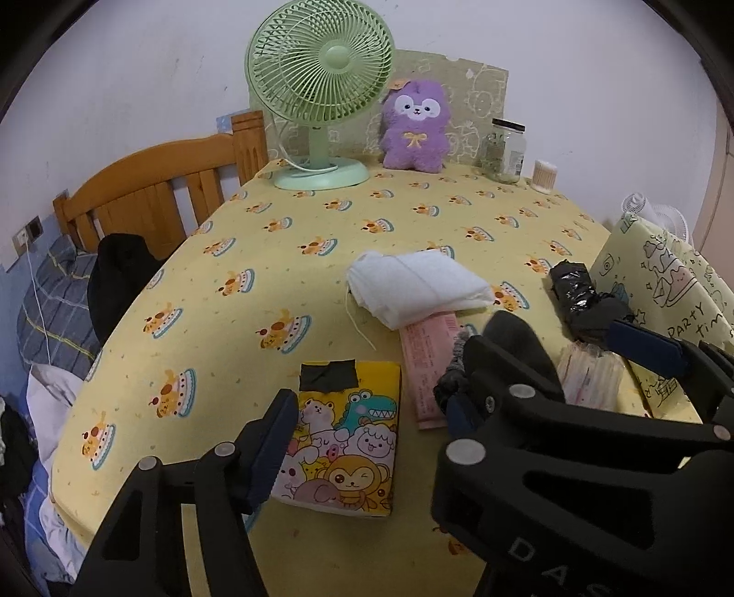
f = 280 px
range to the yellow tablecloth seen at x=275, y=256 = 26 centimeters
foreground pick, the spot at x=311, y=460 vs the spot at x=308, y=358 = the spot at x=311, y=460
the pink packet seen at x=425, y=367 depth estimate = 16 centimeters
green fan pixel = x=320, y=92
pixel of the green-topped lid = no green-topped lid visible
